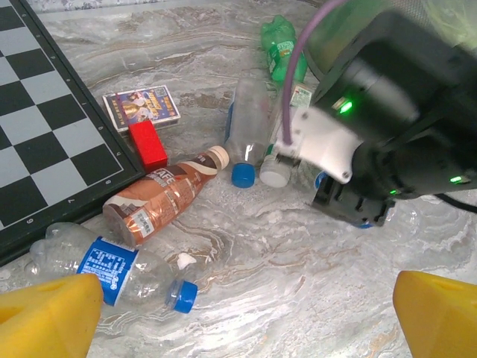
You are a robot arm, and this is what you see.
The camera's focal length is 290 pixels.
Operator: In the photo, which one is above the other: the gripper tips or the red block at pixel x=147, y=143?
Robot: the red block at pixel x=147, y=143
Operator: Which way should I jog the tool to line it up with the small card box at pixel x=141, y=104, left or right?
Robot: left
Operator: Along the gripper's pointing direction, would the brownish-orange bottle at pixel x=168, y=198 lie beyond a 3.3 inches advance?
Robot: yes
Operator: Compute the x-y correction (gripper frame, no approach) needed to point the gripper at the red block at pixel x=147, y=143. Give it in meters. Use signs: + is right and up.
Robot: (-0.122, -0.044)
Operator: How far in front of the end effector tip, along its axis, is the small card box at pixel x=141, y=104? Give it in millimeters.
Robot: 331
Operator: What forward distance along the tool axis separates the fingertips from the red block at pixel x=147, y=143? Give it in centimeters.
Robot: 27.6
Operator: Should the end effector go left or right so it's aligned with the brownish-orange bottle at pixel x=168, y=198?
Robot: left
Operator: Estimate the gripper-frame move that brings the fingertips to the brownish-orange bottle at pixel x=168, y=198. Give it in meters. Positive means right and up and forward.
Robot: (-0.083, -0.080, 0.203)
